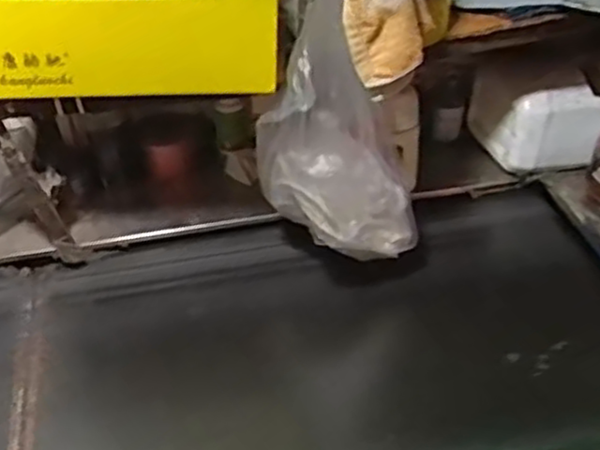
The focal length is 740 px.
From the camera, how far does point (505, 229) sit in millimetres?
1132

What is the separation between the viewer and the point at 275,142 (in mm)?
953

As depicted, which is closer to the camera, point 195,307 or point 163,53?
point 163,53

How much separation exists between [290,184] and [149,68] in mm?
214

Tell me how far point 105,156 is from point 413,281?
1.637 feet

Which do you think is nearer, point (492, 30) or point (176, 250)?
point (492, 30)

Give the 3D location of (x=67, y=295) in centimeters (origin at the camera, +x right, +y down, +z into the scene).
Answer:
(-32.4, 9.8, 100.3)

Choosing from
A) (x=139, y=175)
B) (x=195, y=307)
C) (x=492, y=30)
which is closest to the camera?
(x=492, y=30)

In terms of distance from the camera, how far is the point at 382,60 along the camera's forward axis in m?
0.784

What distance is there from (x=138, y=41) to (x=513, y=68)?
648 mm

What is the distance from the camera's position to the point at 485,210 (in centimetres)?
114.2

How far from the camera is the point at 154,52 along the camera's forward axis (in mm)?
794

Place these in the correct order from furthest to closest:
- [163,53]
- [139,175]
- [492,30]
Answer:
[139,175] > [492,30] > [163,53]

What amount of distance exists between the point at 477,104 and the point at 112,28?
68.8cm

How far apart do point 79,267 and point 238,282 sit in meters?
0.229

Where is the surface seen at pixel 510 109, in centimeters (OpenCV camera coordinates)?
(31.1, -17.1, 114.3)

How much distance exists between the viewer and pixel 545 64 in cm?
116.8

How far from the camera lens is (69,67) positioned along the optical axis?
802 mm

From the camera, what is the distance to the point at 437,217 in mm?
1142

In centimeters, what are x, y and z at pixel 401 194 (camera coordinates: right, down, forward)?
(12.6, -3.7, 94.1)

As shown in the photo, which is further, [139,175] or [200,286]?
[139,175]

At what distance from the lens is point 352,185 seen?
2.992 ft

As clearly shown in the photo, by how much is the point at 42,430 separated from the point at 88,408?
7.0cm
